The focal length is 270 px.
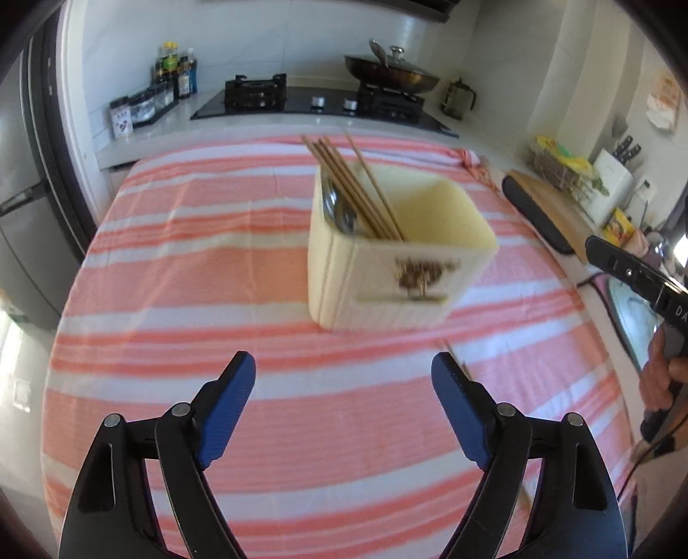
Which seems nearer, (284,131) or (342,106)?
(284,131)

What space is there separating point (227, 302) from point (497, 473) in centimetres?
27.3

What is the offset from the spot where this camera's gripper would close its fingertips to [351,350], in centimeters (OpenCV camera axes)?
(1.0, 3.1, 12.7)

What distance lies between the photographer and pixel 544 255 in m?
0.43

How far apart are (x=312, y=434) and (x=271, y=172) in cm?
42.0

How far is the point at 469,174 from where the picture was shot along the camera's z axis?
593 mm

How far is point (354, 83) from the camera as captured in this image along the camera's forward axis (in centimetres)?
86.6

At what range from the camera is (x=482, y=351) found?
0.910 ft

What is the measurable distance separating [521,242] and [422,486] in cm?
46.3

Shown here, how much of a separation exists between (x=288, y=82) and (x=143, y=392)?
109.4 cm

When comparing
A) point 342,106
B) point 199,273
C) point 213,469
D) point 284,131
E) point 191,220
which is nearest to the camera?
point 213,469

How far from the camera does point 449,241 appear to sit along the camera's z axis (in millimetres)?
269

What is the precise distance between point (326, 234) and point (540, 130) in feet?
3.20

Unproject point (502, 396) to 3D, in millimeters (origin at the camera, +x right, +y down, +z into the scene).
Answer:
(185, 128, 243)

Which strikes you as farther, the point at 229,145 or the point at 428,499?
the point at 229,145

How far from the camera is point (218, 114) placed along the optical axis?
0.50 metres

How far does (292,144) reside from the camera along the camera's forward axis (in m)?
0.49

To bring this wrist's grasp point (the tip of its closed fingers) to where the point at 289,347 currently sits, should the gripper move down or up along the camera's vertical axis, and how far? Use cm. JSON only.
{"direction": "down", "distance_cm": 2.6}

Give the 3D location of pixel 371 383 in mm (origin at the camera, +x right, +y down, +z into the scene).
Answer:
(28, 93, 239)

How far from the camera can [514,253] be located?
41.2 cm

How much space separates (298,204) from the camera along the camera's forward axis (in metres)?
0.39

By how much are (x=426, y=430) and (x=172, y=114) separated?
2.951ft

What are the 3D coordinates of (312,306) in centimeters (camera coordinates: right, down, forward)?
(-2.8, 2.2, 25.9)

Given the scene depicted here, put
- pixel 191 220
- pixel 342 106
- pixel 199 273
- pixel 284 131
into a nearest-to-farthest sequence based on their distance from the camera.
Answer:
1. pixel 199 273
2. pixel 191 220
3. pixel 284 131
4. pixel 342 106

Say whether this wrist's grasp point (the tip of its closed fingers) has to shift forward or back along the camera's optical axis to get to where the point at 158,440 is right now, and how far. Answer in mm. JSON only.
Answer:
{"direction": "back", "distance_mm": 78}

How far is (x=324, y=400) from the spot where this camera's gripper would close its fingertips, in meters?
0.12

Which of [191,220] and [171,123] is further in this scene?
[171,123]
